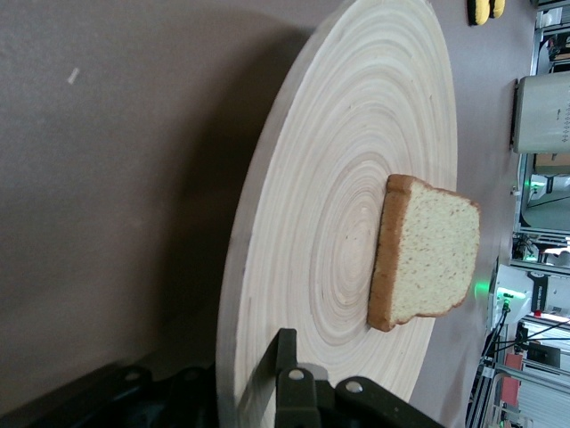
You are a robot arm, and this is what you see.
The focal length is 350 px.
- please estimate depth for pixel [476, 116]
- Somewhere near 61.4 cm.
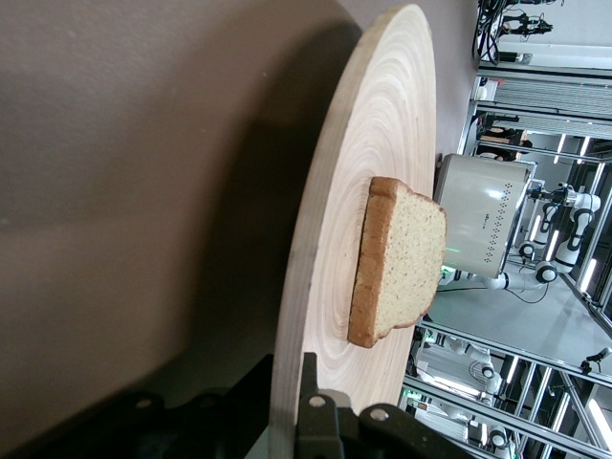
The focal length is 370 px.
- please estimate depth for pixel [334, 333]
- Somewhere near 20.4 cm.
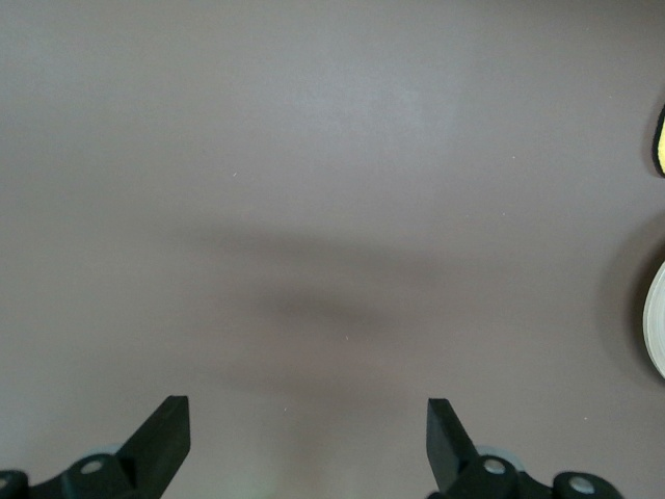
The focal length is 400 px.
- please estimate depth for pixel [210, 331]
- Somewhere near 58.7 cm.
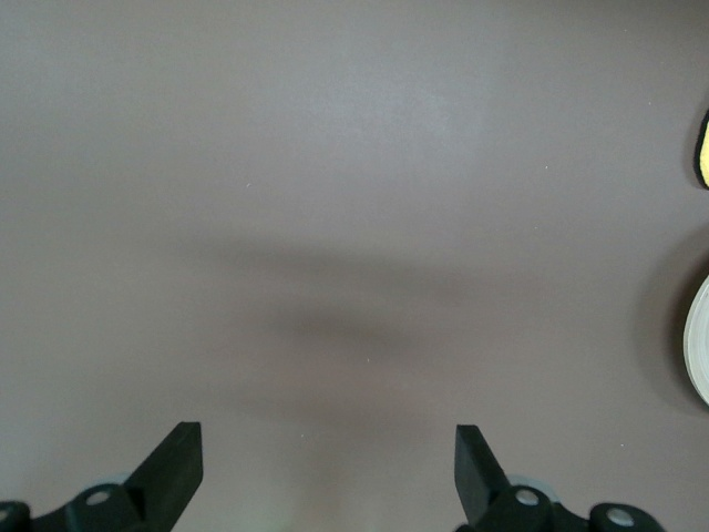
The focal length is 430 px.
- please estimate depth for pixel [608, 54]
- Somewhere near 49.2 cm.
